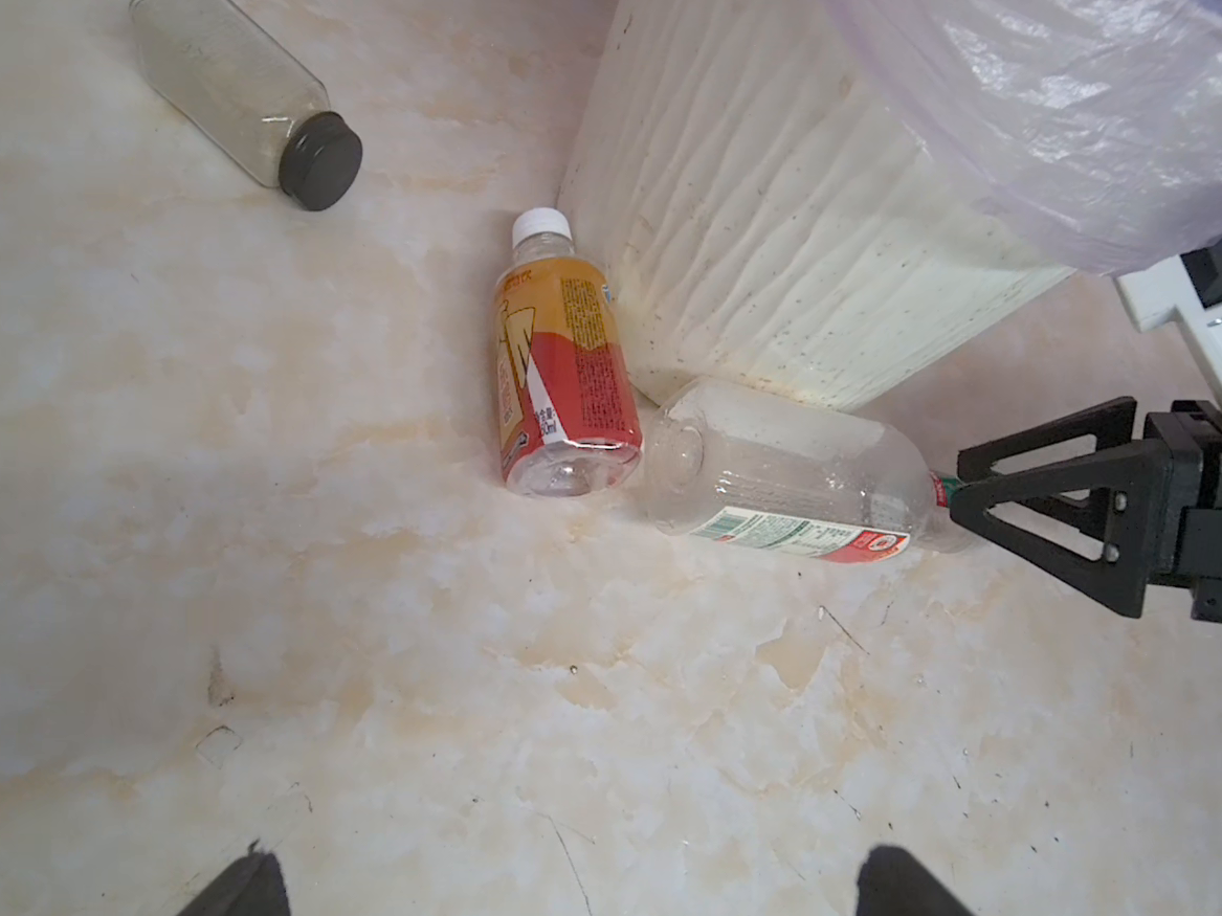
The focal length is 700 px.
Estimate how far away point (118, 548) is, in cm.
26.8
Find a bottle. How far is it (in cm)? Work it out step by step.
Position in the image: (229, 77)
Endpoints: (205, 132), (282, 47)
Size in pixels = sqrt((282 - 205)^2 + (132 - 47)^2) = 115 px
Actual size ≈ 5.2 cm
Distance from the camera = focal length * actual size / size in pixels = 700 * 5.2 / 115 = 31.7 cm
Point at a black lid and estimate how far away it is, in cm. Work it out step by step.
Position in the image: (319, 156)
Endpoints: (291, 196), (349, 127)
Size in pixels = sqrt((349 - 291)^2 + (196 - 127)^2) = 90 px
Actual size ≈ 4.0 cm
Distance from the camera = focal length * actual size / size in pixels = 700 * 4.0 / 90 = 31.1 cm
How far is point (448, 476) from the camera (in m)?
0.323
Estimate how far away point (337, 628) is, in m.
0.283
